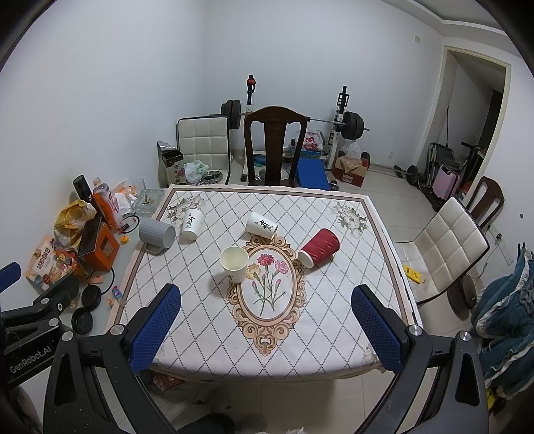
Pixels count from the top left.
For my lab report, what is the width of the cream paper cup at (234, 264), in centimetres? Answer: 7.1 cm.
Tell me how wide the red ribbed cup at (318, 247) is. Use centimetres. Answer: 7.9 cm.
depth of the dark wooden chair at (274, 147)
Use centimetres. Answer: 135.8 cm.
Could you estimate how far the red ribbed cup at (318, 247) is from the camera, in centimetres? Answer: 58.0 cm.
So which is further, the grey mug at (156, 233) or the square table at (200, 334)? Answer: The grey mug.
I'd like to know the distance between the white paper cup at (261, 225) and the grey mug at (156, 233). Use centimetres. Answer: 33.3 cm.
